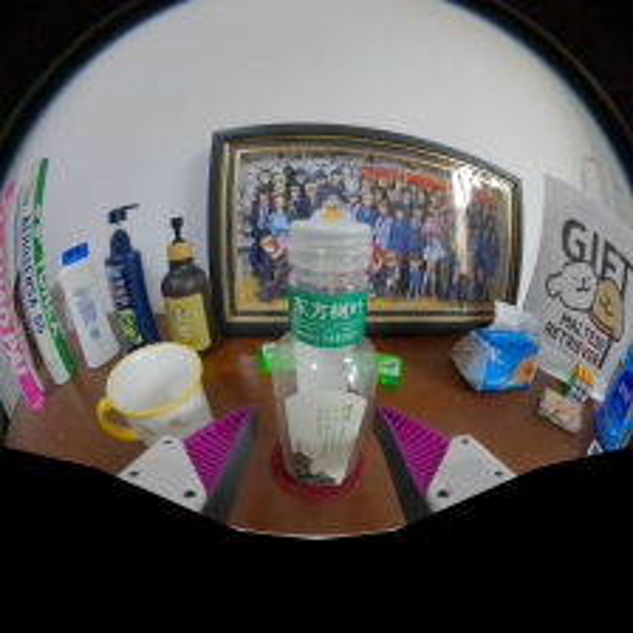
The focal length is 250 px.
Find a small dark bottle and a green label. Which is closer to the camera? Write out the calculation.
Small dark bottle: at (185, 289), depth ≈ 28.9 cm
Green label: at (315, 320), depth ≈ 11.4 cm
Comparison: 11.4 < 28.9
Answer: green label
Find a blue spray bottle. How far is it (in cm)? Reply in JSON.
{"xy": [122, 267], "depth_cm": 25.0}
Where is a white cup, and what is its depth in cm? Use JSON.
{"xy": [159, 391], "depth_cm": 20.8}
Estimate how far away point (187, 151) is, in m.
0.331
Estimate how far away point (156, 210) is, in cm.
37.4
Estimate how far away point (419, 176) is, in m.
0.339
